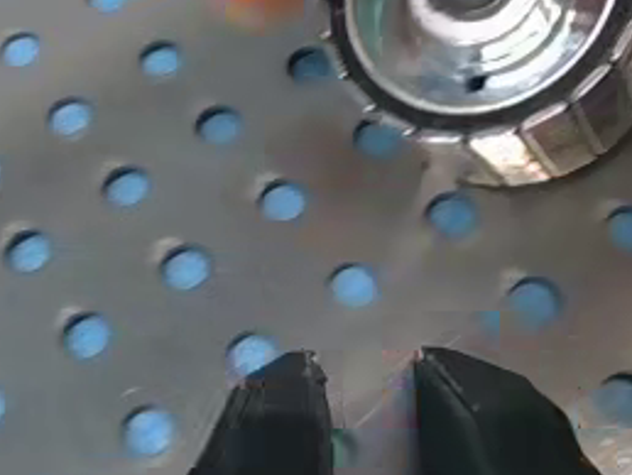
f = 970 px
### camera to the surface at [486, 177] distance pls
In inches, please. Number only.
4.9

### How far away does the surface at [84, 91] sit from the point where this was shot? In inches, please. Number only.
5.6

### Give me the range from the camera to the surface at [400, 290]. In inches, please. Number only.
4.8

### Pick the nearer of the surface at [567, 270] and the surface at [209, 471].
surface at [209, 471]

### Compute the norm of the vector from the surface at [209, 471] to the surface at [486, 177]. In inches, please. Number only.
2.4

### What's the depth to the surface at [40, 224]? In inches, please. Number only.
5.2

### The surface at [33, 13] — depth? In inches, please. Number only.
6.0

